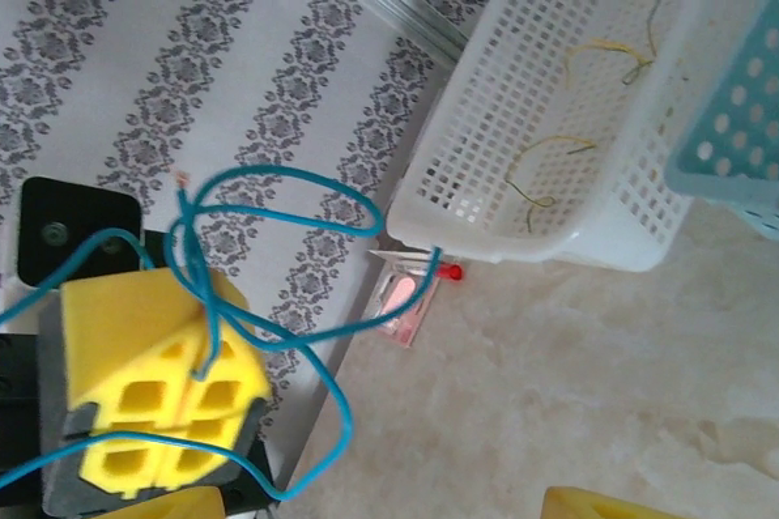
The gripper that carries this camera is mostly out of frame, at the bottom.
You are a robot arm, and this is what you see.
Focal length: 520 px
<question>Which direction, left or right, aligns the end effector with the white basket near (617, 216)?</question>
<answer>right</answer>
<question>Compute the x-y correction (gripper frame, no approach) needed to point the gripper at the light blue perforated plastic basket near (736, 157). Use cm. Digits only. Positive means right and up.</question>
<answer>[18.1, 3.4]</answer>
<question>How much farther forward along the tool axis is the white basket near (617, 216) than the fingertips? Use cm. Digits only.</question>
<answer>20.7</answer>
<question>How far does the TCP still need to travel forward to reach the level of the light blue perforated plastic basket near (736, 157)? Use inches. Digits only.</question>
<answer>7.9</answer>
